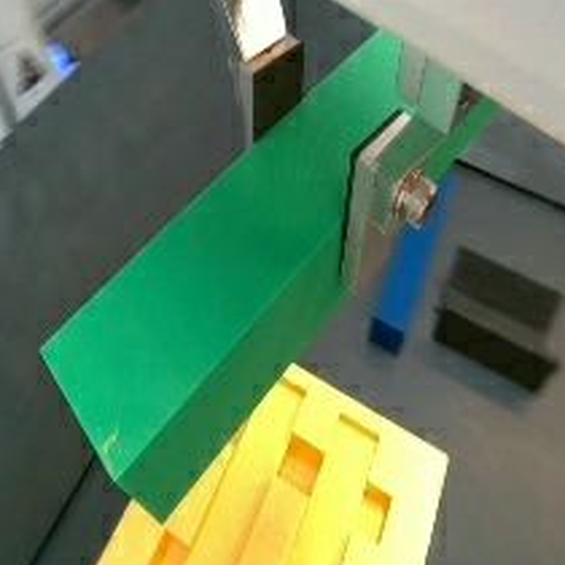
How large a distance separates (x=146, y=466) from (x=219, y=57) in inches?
20.37

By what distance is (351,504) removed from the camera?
1.155 ft

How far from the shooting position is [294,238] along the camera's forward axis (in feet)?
0.452

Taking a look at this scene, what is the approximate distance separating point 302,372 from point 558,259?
14.43 inches

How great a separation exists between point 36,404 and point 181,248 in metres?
0.325

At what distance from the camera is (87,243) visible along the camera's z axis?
425 mm

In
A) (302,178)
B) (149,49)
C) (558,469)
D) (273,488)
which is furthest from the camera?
(149,49)

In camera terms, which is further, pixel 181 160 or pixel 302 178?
pixel 181 160

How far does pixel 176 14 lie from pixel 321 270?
1.529 ft

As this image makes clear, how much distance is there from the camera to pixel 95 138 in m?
0.441

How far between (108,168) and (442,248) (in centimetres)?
40.2

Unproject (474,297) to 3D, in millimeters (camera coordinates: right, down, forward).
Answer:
(227, 13, 493)

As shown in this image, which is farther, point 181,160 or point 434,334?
point 181,160

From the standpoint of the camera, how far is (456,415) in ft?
1.427

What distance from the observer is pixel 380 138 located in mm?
123

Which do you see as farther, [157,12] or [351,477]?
[157,12]

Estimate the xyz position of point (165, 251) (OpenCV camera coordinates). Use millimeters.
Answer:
(-37, -7, 134)

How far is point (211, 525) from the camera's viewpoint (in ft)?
1.129

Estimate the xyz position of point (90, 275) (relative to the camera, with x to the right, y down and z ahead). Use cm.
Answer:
(-19.3, -0.5, 42.4)

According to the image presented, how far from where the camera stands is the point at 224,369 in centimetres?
12.2

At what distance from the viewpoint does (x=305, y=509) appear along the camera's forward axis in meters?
0.343

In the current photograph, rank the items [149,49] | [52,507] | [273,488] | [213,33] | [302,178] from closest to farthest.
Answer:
1. [302,178]
2. [273,488]
3. [52,507]
4. [149,49]
5. [213,33]
